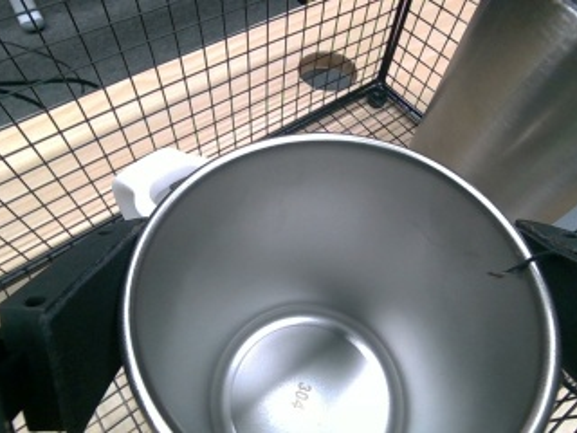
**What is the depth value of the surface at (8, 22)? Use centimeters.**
About 130.8 centimeters.

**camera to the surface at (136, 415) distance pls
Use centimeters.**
About 18.8 centimeters.

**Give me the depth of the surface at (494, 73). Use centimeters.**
About 9.6 centimeters.

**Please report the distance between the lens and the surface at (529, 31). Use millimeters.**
About 83 millimeters.

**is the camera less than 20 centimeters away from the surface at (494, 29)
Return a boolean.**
True

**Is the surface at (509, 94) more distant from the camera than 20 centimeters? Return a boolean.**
False

